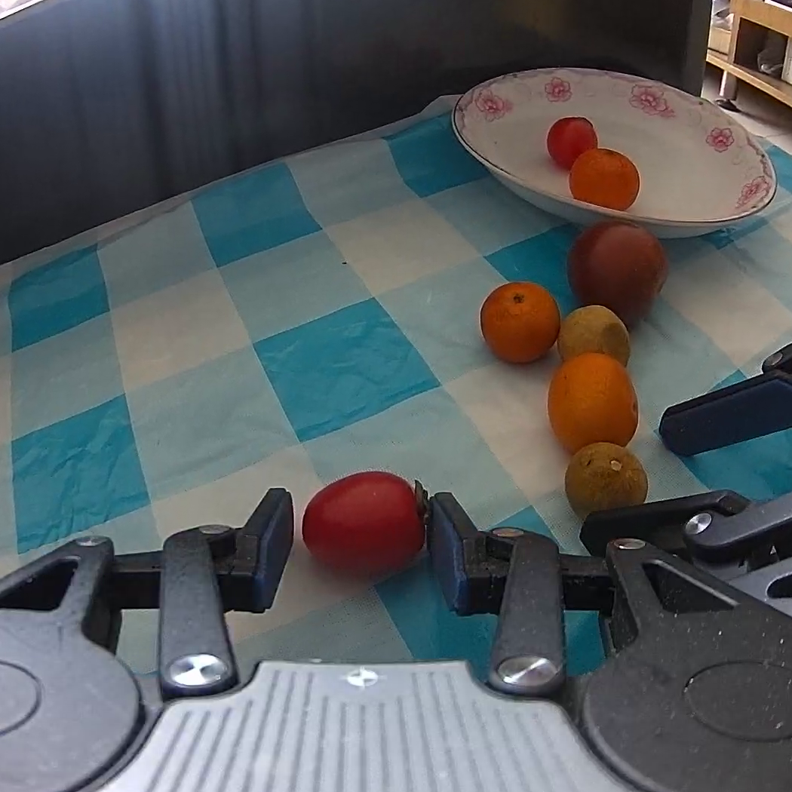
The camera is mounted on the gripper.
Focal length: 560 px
**Does the small orange located at x=521, y=317 measure less than 0.05 meters from side to side? Yes or no?**
yes

**How far off is the dark red fruit located at x=362, y=525 from the brown fruit located at x=618, y=262 (metres)? Roughly is fine.**
approximately 0.14 meters

**Between the brown fruit located at x=618, y=262 and the dark red fruit located at x=362, y=525, which is further from where the shot was taken?**
the brown fruit

